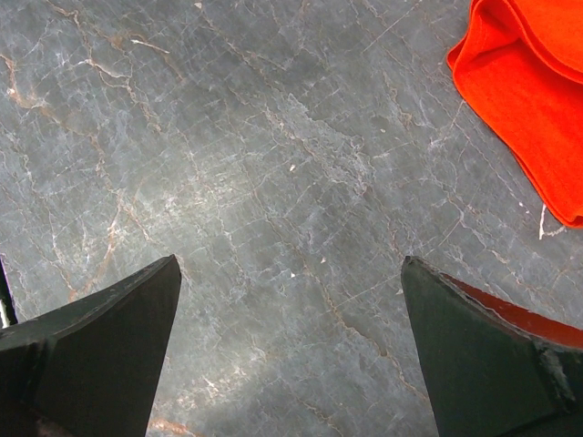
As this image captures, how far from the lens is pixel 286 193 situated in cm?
29.2

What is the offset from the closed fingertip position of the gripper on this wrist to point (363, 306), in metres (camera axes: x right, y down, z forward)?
(0.051, 0.044, 0.125)

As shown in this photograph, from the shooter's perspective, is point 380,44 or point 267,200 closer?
point 267,200

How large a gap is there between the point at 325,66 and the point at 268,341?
213 millimetres

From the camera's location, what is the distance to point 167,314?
5.26 inches

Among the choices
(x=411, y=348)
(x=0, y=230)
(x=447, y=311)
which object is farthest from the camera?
(x=0, y=230)

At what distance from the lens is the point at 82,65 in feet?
1.04

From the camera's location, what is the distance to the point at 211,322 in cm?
27.5

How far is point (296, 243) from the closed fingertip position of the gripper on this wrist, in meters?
0.14

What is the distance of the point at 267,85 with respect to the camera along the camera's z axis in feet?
1.02

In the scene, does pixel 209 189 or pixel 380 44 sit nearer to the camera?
pixel 209 189

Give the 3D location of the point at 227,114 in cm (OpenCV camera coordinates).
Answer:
(-5.0, -8.1, 30.5)

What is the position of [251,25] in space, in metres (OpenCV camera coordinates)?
(-0.032, -0.157, 0.320)

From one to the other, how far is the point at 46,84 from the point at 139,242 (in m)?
0.15

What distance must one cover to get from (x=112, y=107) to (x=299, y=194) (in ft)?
0.53

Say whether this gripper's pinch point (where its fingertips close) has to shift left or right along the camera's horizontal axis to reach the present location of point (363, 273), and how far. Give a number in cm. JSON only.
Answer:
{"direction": "right", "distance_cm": 5.2}

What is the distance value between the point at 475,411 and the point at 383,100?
0.26 m

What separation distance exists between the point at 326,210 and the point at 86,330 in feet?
0.72

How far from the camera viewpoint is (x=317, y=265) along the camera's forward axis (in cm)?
28.1

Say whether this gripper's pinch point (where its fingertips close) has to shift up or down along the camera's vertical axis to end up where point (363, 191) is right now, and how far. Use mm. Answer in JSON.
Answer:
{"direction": "up", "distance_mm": 37}

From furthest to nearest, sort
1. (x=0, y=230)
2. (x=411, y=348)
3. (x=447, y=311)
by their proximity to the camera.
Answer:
(x=0, y=230) → (x=411, y=348) → (x=447, y=311)

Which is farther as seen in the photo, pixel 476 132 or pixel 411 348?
pixel 476 132

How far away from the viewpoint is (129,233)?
28.9 centimetres

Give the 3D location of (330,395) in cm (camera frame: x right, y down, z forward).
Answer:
(2.6, 11.9, 26.3)

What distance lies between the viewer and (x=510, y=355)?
7.5 cm

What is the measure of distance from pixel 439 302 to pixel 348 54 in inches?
10.03

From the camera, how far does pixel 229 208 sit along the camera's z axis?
0.953ft
